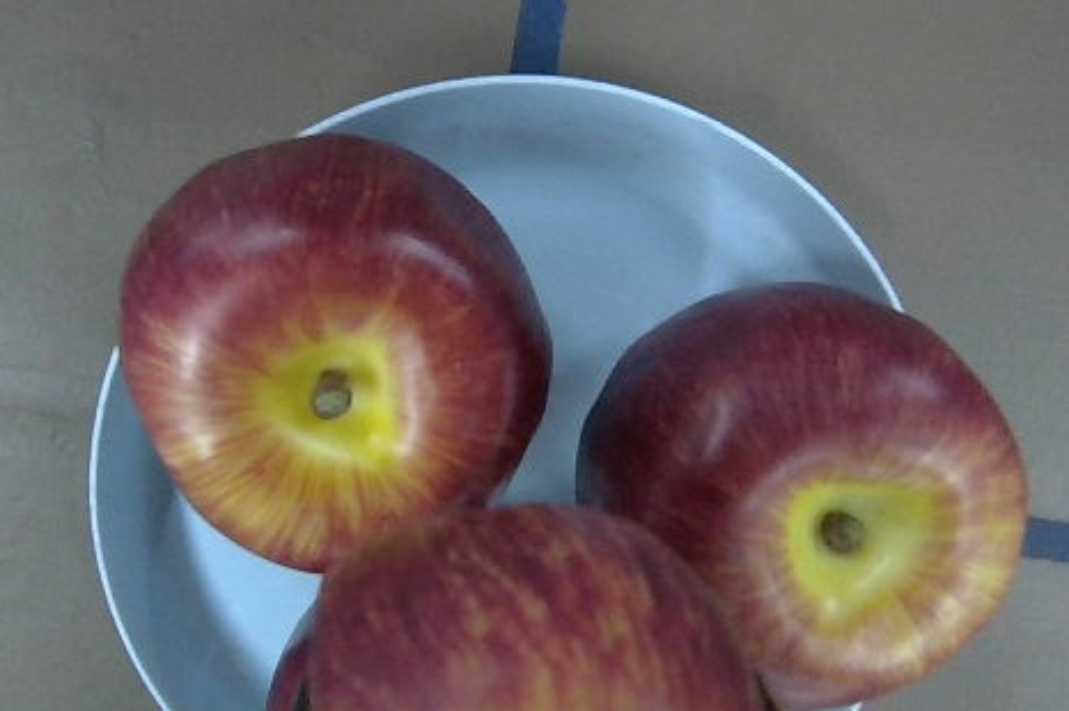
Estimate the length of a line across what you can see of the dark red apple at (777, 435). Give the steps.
True size ≈ 7.4 cm
Edge pixels: (665, 322), (974, 635)
Apparent size = √((974 - 665)² + (635 - 322)²) = 440 px
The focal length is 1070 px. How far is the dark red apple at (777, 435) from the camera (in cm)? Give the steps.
Depth = focal length × true size / apparent size = 1070 × 7.4 / 440 = 18.0 cm
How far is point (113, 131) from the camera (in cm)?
23.2
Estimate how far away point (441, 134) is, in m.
0.215
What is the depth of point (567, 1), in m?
0.225
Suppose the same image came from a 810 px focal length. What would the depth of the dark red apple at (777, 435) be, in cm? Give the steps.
Depth = focal length × true size / apparent size = 810 × 7.4 / 440 = 13.6 cm
